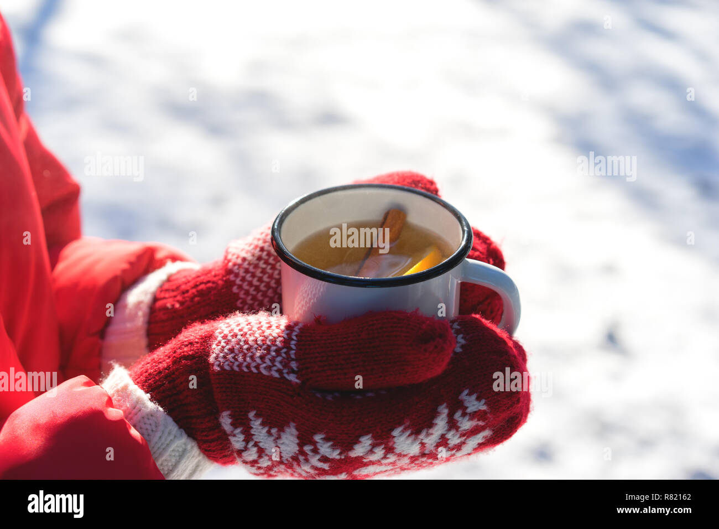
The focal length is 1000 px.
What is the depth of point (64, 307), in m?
0.570
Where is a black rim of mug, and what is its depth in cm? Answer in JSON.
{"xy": [371, 280], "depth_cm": 44.9}
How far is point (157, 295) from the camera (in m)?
0.581
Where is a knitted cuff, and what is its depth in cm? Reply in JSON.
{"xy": [157, 429], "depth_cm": 48.2}
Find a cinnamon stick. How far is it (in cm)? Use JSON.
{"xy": [394, 234], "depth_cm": 50.6}
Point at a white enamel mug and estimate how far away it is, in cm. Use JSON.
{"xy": [381, 291], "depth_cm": 45.3}
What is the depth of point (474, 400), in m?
0.473
